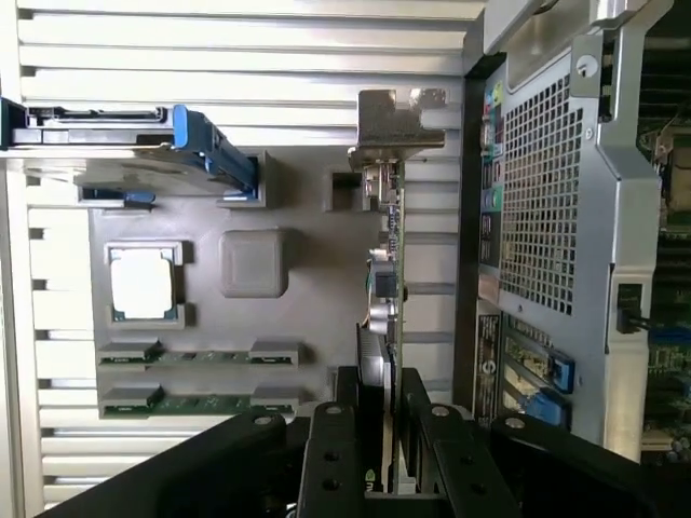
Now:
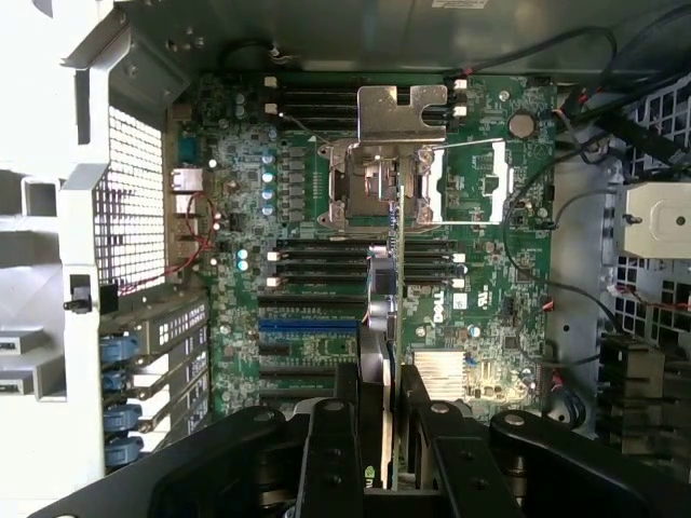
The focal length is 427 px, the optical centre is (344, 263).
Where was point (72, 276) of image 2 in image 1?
[621, 286]
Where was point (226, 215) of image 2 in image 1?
hidden
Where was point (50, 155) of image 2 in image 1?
[312, 142]
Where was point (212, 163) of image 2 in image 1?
hidden
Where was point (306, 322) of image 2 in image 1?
hidden
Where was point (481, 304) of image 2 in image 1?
out of view
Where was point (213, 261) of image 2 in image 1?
hidden
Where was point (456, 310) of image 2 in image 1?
out of view
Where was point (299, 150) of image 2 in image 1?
hidden
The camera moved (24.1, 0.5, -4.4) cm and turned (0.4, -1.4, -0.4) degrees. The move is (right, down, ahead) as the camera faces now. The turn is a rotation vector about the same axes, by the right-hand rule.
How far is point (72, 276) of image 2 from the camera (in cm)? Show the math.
Same point in image 1: (621, 286)
Lens distortion: small
With the camera's turn undone = (621, 286) rotated by (-0.4, 1.4, 0.4) degrees = (636, 291)
Shift in x = 636 - 72 = 564 px
Pixels from centre = 636 - 344 = 292 px
Depth = (focal length * move right - pixels from centre * move ahead) / shift = (427 * 24.1 - 292 * (-4.4)) / 564 = (10290.7 - (-1284.8)) / 564 = 11575.5 / 564 = 20.5 cm
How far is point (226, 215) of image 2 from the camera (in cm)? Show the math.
Same point in image 1: hidden, so can't triangulate
Estimated depth ~ 34.9 cm
